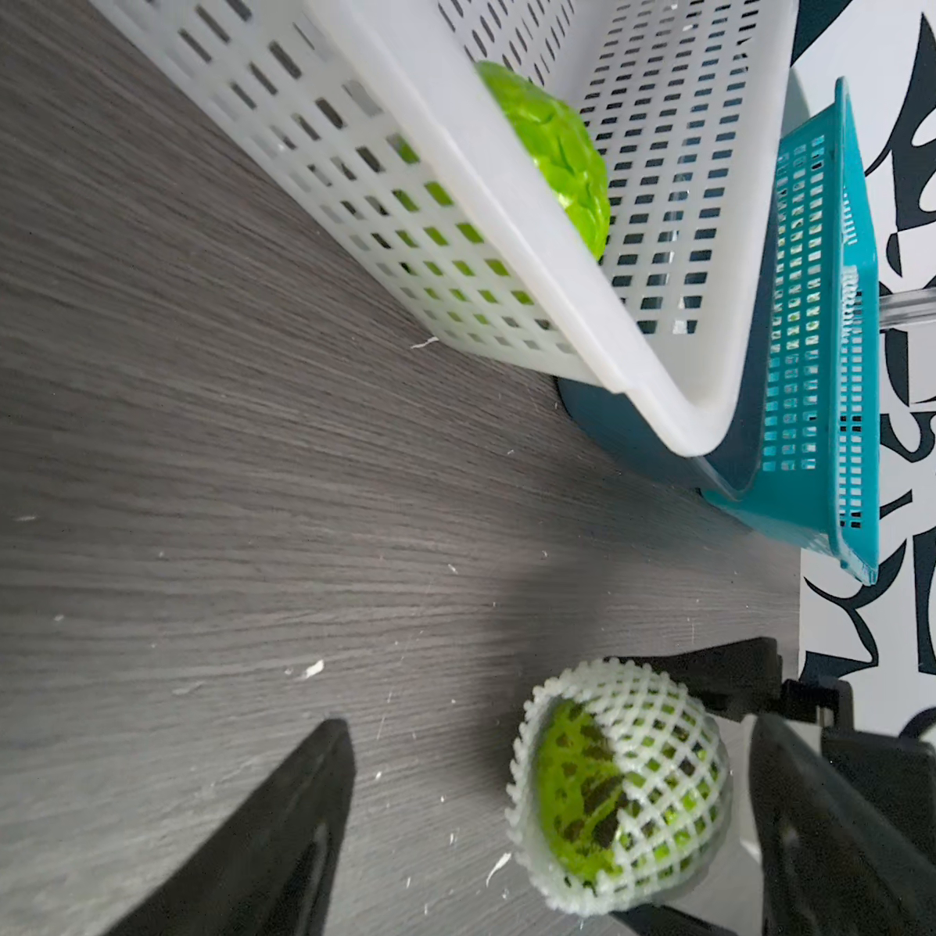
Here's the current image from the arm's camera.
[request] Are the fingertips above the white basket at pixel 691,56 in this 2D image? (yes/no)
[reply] No
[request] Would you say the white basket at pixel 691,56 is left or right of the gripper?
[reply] Right
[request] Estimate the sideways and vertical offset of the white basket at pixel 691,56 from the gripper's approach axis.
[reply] 2.8 in to the right, 5.2 in up
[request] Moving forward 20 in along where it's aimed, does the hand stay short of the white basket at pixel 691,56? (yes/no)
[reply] No
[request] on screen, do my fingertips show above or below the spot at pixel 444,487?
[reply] Below
